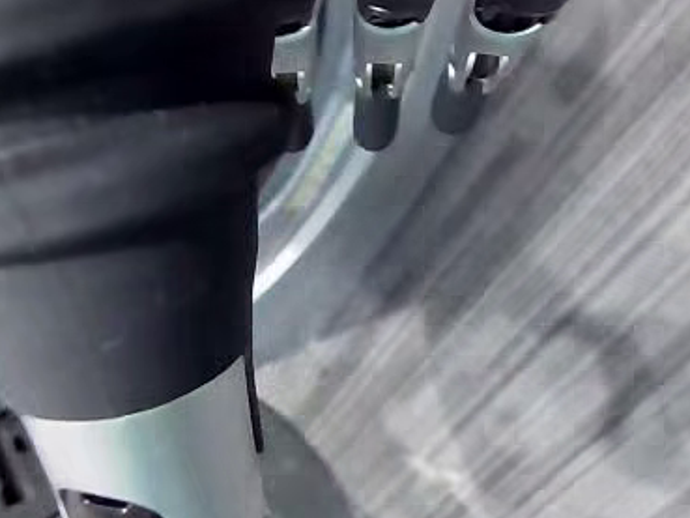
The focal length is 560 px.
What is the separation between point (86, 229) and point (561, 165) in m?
0.571

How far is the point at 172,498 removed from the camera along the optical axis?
6.3cm

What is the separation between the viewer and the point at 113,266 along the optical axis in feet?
0.166

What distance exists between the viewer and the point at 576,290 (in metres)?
0.591

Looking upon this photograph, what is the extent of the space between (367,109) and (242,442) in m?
0.199

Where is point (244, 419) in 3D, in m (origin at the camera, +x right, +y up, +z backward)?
(-0.013, -0.020, -0.070)

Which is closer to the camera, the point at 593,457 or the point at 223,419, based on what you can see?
the point at 223,419

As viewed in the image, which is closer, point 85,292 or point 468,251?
point 85,292

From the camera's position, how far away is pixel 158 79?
48 millimetres

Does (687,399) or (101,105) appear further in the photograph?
(687,399)

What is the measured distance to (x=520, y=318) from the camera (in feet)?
2.009

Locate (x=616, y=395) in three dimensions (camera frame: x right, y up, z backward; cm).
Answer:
(27.4, -13.9, -60.6)

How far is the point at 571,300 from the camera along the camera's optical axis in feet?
1.953

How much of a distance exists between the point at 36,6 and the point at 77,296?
0.082ft

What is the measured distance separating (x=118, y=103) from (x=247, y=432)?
44 mm

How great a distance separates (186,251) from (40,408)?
24 millimetres

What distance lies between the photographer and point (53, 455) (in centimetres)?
6.2

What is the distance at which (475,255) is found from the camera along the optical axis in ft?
1.959

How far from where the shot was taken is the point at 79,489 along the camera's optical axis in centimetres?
6.2

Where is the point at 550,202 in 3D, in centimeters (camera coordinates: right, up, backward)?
(20.0, 5.5, -57.6)
